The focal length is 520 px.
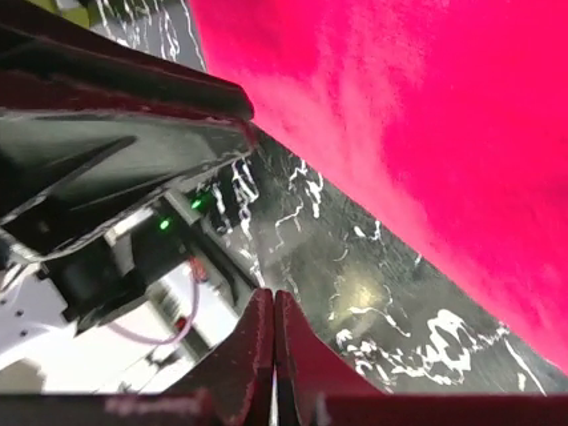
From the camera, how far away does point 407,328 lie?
0.261 metres

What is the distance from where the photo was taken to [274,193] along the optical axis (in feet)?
0.990

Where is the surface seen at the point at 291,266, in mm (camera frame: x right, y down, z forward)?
(5, 37, 353)

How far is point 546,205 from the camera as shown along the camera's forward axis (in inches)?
4.91

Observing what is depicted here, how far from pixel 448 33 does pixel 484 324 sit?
124 millimetres

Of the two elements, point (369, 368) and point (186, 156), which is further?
point (369, 368)

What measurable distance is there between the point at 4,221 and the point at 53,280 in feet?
1.153

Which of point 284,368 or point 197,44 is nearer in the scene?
point 284,368

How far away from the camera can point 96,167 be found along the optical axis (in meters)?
0.162

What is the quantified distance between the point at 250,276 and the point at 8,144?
0.328 metres

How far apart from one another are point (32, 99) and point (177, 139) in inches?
1.60

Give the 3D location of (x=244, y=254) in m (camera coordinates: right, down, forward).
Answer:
(-0.034, 0.036, 0.441)

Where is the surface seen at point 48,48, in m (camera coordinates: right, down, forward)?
(-0.067, -0.047, 0.148)

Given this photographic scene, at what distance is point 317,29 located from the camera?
0.515 feet

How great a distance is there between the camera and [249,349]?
9.5 centimetres

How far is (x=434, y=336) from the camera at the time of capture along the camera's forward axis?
0.242 metres

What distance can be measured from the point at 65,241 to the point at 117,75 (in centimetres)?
5.9

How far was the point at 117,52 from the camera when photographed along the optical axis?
0.156 metres

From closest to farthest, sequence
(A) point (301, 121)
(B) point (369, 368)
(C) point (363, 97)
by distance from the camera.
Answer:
(C) point (363, 97) → (A) point (301, 121) → (B) point (369, 368)

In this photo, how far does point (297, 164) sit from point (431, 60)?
13.3 centimetres

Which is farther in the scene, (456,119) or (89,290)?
(89,290)

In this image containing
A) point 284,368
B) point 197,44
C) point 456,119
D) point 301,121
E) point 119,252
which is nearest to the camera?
point 284,368

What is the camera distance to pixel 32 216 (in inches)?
6.62
